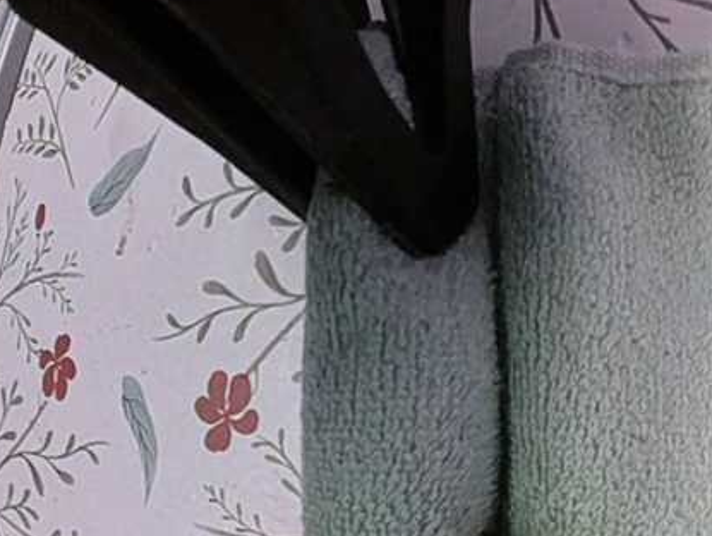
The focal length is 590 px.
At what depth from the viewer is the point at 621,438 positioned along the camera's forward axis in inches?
3.07

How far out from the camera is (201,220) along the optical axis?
14.0 cm

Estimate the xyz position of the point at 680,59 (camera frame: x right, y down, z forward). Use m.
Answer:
(0.057, -0.037, 0.088)

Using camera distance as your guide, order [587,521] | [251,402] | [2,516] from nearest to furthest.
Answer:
[587,521]
[251,402]
[2,516]

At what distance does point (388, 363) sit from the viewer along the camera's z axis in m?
0.083

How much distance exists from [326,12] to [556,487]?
0.238ft

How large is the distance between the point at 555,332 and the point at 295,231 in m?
0.065

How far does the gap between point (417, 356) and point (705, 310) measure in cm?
4.6

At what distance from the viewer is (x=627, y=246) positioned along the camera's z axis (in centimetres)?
8.3

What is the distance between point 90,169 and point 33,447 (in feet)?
0.281

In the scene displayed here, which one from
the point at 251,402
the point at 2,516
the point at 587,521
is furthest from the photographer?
the point at 2,516

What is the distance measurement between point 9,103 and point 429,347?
0.193m

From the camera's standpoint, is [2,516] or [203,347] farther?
[2,516]

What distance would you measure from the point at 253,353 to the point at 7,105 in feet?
0.494

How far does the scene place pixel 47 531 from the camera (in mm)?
147

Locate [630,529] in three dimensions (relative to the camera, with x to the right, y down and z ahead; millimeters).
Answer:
(41, 39, 75)

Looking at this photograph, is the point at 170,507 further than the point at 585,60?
Yes

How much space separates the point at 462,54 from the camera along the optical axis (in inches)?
3.44

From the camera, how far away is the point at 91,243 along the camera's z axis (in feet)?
0.510

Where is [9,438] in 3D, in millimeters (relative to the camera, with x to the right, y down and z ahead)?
(-111, 54, 159)

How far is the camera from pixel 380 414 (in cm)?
8.2

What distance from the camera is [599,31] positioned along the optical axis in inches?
4.27

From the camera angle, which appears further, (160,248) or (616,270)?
(160,248)
